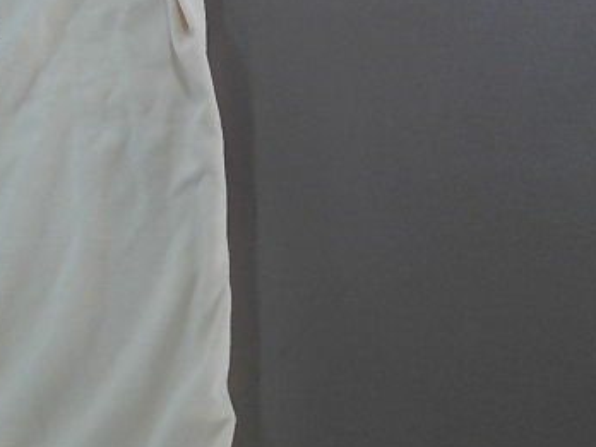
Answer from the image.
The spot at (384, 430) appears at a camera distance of 11 inches.
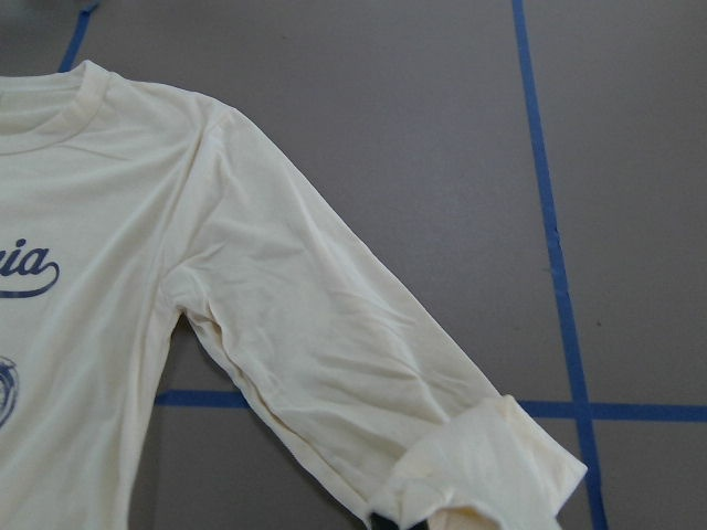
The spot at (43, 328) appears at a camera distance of 13 inches.
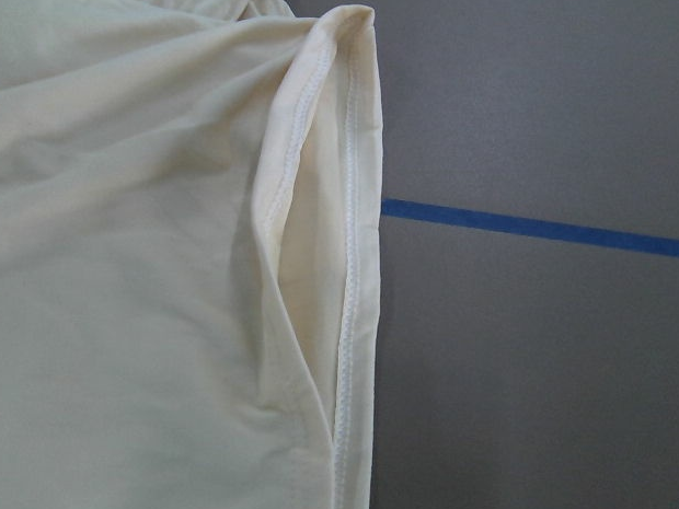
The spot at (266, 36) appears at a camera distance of 11 inches.
